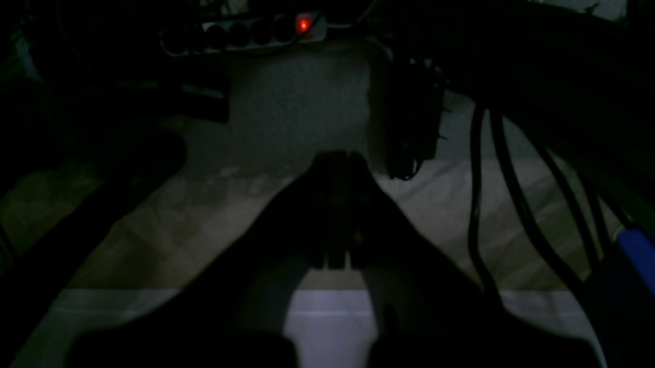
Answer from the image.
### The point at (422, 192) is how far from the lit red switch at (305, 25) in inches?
approximately 22 inches

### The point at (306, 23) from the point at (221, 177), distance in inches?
approximately 20 inches

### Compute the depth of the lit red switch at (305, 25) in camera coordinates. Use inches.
approximately 19 inches

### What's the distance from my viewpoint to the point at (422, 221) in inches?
approximately 35 inches

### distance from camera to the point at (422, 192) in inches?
approximately 32 inches

